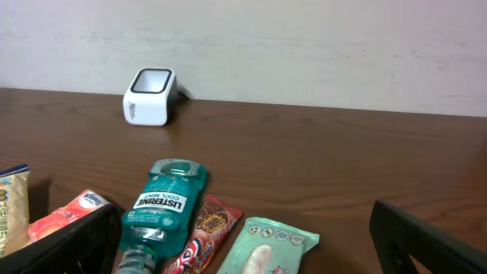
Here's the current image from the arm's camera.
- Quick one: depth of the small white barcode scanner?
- About 47.7 cm
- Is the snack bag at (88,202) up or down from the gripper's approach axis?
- Down
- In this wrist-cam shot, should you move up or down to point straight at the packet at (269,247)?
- Down
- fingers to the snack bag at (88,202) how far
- About 25.9 cm
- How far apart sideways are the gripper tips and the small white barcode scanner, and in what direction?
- Left: 17.7 cm
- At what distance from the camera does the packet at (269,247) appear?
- About 23.0 cm
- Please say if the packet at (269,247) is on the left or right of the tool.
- Right
